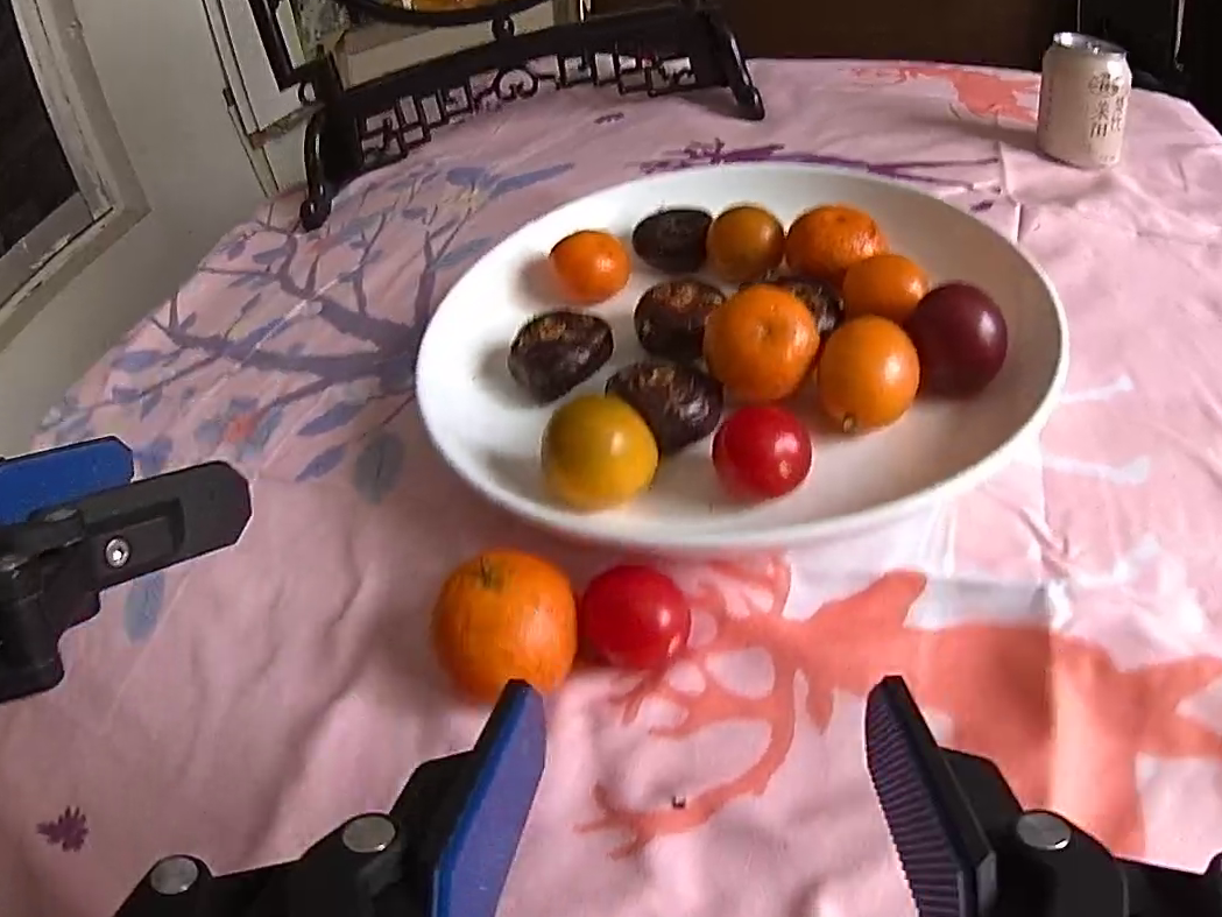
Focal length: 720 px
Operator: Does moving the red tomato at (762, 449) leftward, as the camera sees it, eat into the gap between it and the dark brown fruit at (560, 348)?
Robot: yes
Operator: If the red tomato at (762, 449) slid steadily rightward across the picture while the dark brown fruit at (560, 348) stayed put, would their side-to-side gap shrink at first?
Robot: no
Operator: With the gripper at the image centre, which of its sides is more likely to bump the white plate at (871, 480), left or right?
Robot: right
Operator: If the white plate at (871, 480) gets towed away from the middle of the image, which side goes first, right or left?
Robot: right
